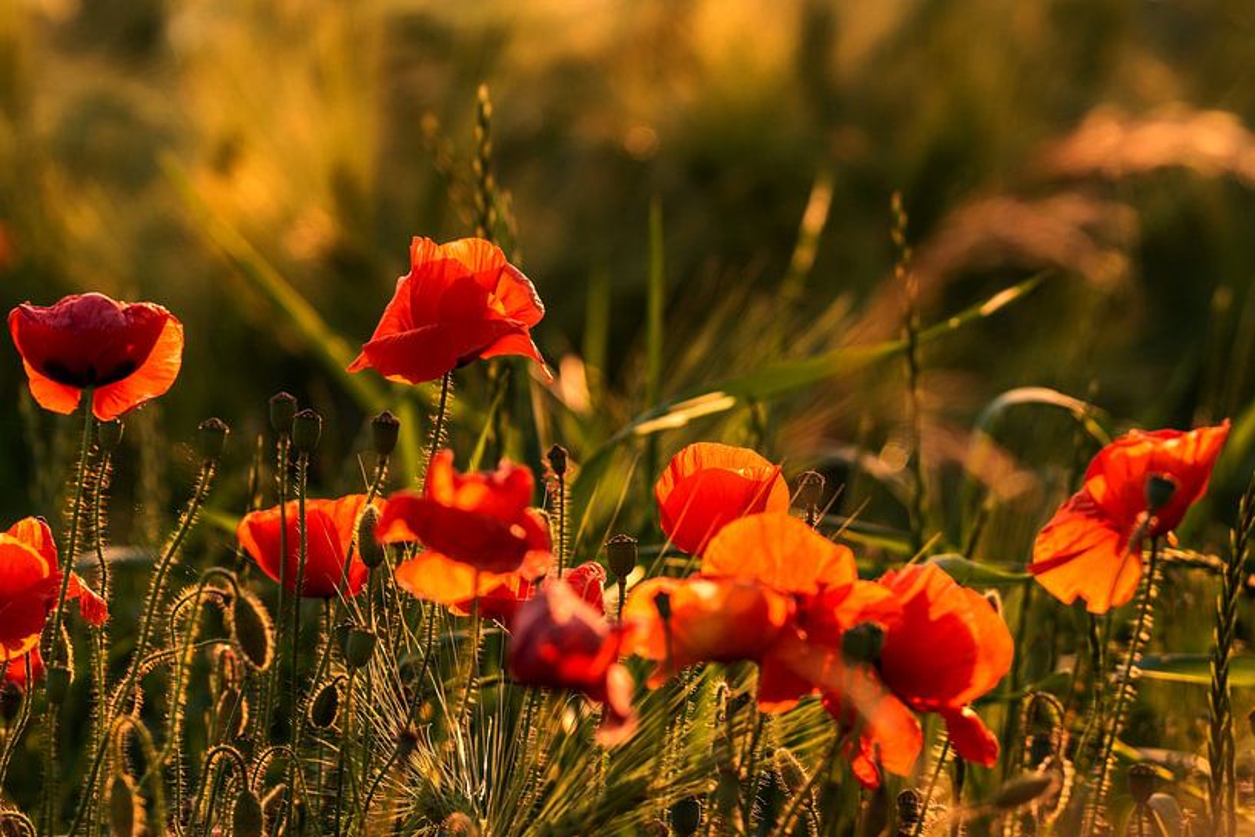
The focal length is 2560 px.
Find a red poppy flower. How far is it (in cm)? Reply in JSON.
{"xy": [905, 668], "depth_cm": 78.0}
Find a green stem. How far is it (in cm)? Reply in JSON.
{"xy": [438, 424], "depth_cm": 87.7}
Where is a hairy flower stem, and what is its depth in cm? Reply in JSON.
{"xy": [283, 587], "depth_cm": 85.0}
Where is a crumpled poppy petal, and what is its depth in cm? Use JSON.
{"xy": [779, 555], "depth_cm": 76.9}
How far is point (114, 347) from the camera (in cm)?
86.1
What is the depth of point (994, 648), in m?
0.787
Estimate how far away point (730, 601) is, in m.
0.733
